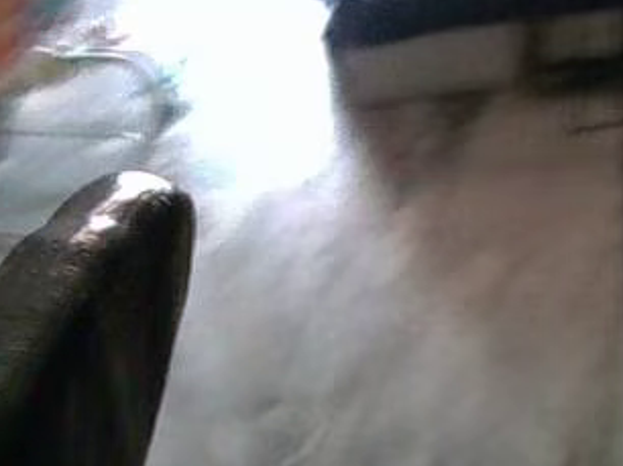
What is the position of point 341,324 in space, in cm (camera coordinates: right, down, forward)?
(4.1, 11.9, 110.5)

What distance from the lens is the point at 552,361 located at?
0.990 meters

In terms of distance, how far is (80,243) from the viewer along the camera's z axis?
0.257 ft

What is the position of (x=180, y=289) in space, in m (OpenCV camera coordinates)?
(-0.015, 0.006, 0.099)

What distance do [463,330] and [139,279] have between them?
1003 mm

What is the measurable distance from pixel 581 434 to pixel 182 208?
35.57 inches

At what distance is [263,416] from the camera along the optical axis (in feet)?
3.358

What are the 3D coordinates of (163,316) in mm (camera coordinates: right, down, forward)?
(-16, 9, 92)

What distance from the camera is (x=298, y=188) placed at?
1.343m

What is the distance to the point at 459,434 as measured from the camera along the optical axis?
3.108 ft

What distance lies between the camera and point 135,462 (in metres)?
0.082

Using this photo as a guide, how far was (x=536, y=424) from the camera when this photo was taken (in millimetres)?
936

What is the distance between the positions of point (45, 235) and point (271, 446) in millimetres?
942

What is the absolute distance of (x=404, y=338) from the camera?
1064 mm

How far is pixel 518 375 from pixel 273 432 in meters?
0.297

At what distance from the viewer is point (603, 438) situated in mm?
903
